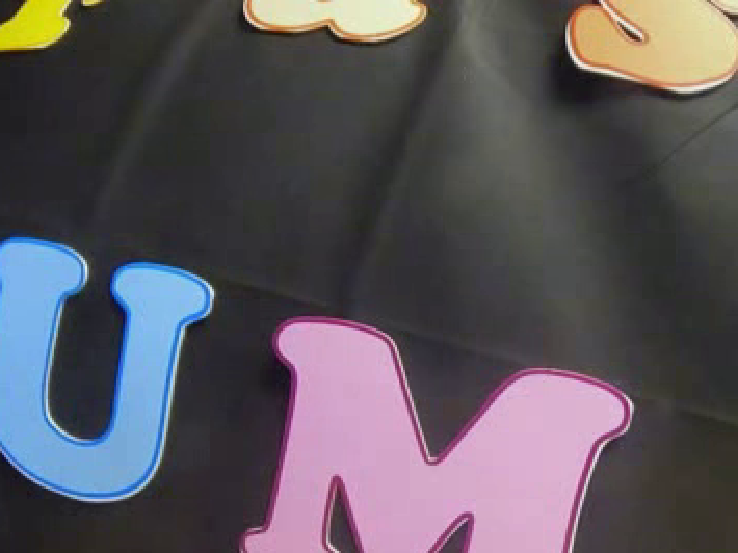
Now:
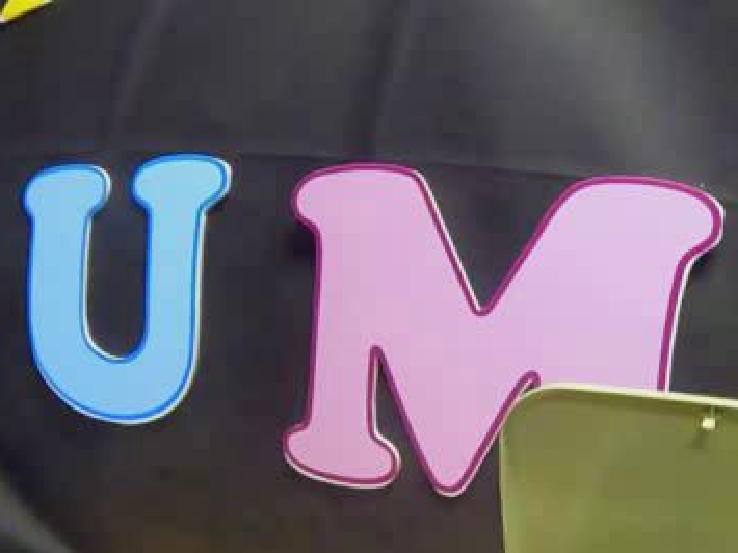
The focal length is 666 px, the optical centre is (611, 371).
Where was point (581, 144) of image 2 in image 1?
[528, 333]
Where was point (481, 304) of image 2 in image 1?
[432, 456]
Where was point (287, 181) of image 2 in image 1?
[269, 319]
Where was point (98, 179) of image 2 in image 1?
[75, 265]
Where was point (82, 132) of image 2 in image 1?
[61, 206]
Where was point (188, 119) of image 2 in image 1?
[174, 227]
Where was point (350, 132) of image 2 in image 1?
[331, 282]
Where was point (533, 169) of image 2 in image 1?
[487, 352]
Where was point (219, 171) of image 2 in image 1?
[203, 293]
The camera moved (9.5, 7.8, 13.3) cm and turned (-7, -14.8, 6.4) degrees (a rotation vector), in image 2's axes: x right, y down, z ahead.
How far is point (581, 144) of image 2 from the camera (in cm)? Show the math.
In image 1: (528, 333)
Lens distortion: too large to triangulate
Depth ≈ 46.7 cm
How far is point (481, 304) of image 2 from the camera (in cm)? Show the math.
In image 1: (432, 456)
Lens distortion: too large to triangulate
Depth ≈ 49.3 cm
